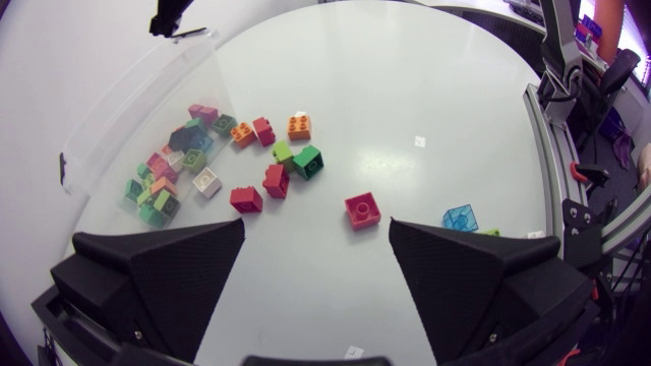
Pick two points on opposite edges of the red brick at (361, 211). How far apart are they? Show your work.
Real size ≈ 3.4 cm
Endpoints: (347, 216), (376, 207)
Size in the image = √((376 - 347)² + (216 - 207)²) = 30 px
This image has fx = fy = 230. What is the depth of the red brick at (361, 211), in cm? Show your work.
Distance from the camera = focal length · real size / size in the image = 230 · 3.4 / 30 = 26.1 cm
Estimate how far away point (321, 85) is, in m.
0.42
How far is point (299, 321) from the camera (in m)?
0.20
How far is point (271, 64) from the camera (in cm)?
50.3
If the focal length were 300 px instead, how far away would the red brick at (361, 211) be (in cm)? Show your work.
Distance from the camera = focal length · real size / size in the image = 300 · 3.4 / 30 = 34.0 cm
